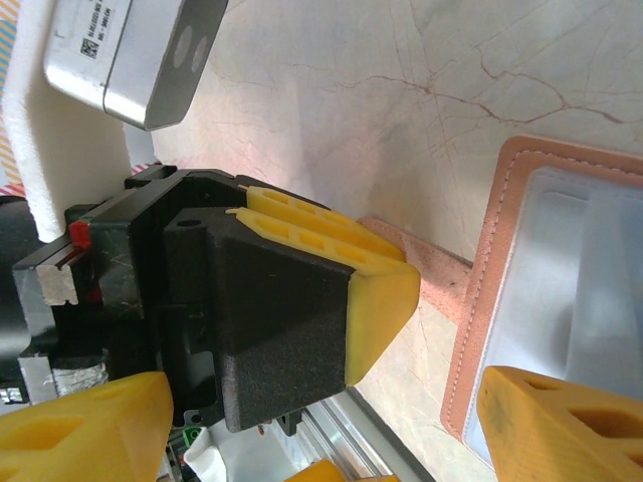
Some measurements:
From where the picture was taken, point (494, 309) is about 4.6 inches away.
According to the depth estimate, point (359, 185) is 6.2 inches from the camera.
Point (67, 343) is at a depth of 3.3 inches.
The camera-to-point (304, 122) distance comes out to 7.1 inches.
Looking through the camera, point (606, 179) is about 3.3 inches away.
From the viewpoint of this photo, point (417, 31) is 4.5 inches away.
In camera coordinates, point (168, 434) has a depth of 3.7 inches.
